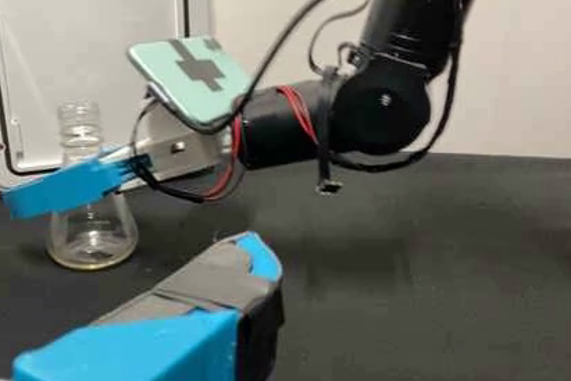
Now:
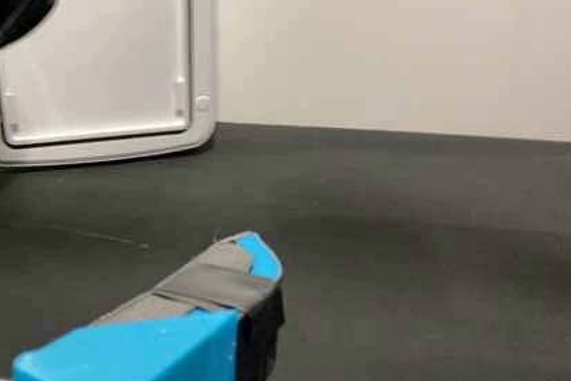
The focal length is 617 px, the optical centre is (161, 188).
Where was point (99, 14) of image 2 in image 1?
[100, 44]
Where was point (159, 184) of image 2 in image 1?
[161, 207]
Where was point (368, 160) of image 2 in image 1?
[367, 180]
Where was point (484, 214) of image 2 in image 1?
[481, 232]
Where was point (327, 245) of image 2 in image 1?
[326, 265]
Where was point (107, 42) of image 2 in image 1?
[108, 70]
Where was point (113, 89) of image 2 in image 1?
[115, 116]
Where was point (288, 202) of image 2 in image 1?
[288, 223]
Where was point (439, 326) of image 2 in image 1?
[437, 343]
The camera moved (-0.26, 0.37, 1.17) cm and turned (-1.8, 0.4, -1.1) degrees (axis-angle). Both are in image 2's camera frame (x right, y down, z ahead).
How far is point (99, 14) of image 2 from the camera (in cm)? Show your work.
Same point in image 1: (100, 44)
Lens distortion: small
With the camera's turn undone = (100, 44) rotated by (1.8, -0.4, 1.1) degrees = (98, 22)
Shift in y = 22 - 14 = 8 px, too small to triangulate
Depth by eye ≈ 54.3 cm
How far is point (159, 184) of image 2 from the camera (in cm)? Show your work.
Same point in image 1: (161, 207)
Lens distortion: small
With the camera's turn undone = (161, 207) rotated by (1.8, -0.4, 1.1) degrees = (157, 188)
Shift in y = 188 - 184 = 4 px, too small to triangulate
Depth by eye ≈ 56.7 cm
